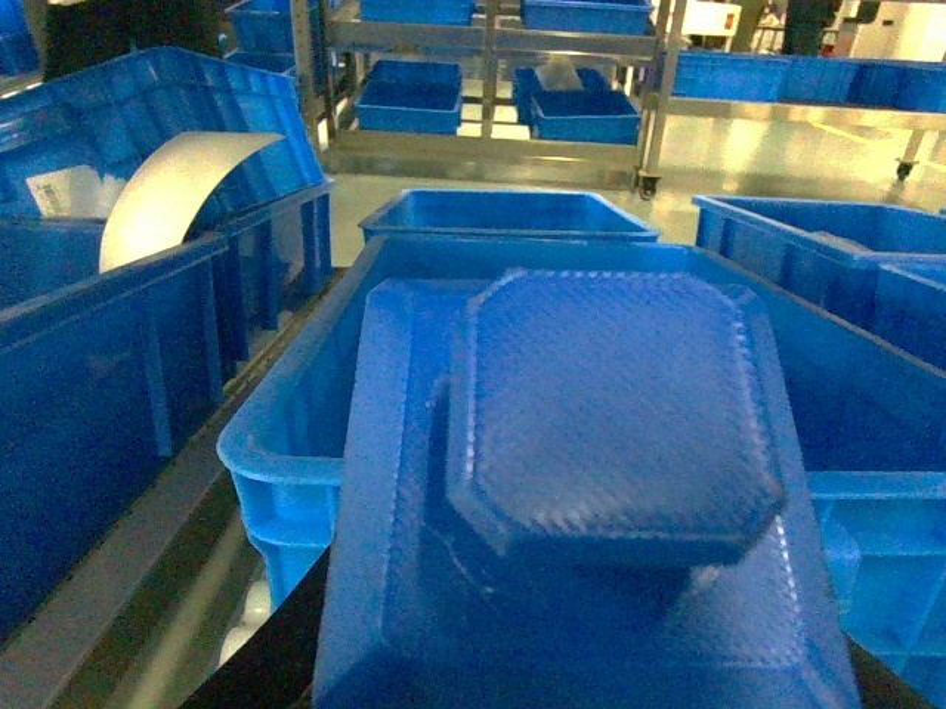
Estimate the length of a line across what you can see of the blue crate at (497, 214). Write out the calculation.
Physical size ≈ 32.8 cm
Edge pixels: (371, 214), (633, 216)
Apparent size = √((633 − 371)² + (216 − 214)²) = 262 px
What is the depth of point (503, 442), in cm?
6.2
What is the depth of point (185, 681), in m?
0.311
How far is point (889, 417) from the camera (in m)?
0.329
